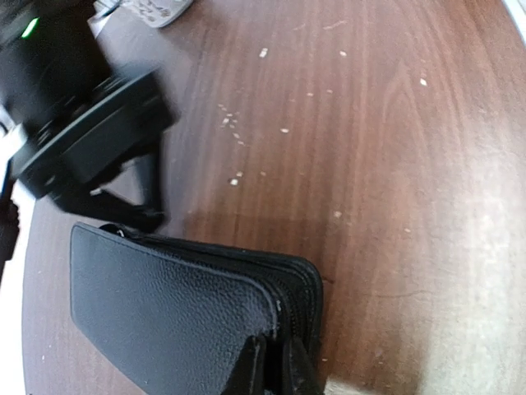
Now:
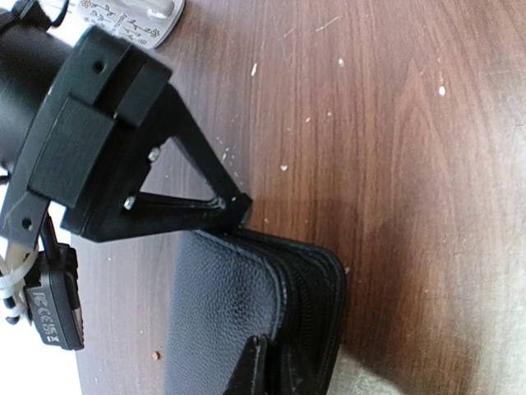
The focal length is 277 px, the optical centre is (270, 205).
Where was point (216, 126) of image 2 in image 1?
[220, 95]
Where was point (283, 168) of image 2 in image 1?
[285, 130]
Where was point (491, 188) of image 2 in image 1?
[459, 152]
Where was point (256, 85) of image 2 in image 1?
[265, 65]
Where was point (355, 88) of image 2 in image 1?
[353, 74]
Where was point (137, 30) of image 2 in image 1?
[150, 6]
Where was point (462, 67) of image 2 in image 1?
[440, 68]
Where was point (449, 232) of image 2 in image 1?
[426, 183]
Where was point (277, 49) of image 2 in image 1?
[287, 39]
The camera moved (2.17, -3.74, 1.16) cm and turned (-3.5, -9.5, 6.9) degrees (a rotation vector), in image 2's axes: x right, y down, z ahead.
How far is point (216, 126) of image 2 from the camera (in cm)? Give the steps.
Same point in image 1: (220, 95)
Lens distortion: too large to triangulate
Estimated depth ≈ 18.6 cm
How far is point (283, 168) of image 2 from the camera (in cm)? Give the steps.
Same point in image 1: (285, 130)
Lens distortion: small
Corrected for the turn = (285, 130) rotated by (3.5, 9.5, -6.9) degrees = (322, 106)
Disparity in y = 106 - 168 = -62 px
Pixels from centre = 106 - 205 = -99 px
Depth = (focal length × move down - pixels from centre × move ahead) / disparity = (277 × (-3.74) - (-99) × 1.16) / (-62) = (-1035.98 - (-114.84)) / (-62) = -921.14 / (-62) = 14.9 cm
